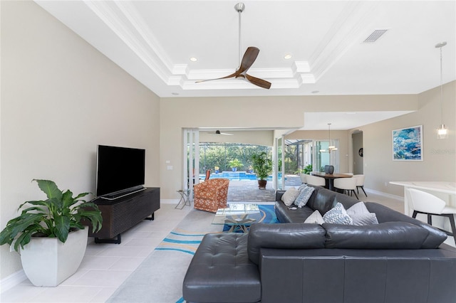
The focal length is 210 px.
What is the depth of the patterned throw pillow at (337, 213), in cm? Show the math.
Edge pixels: (322, 219), (352, 219)
True size ≈ 31.8 cm
Size in the image = 352 - 322 = 30 px
Distance = focal length · true size / size in the image = 210 · 31.8 / 30 = 222.6 cm
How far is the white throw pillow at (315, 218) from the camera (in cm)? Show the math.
Edge pixels: (303, 221), (324, 221)
True size ≈ 22.2 cm
Size in the image = 324 - 303 = 21 px
Distance = focal length · true size / size in the image = 210 · 22.2 / 21 = 222.0 cm
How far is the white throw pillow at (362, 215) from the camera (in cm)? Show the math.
Edge pixels: (347, 213), (375, 213)
True size ≈ 29.7 cm
Size in the image = 375 - 347 = 28 px
Distance = focal length · true size / size in the image = 210 · 29.7 / 28 = 222.8 cm
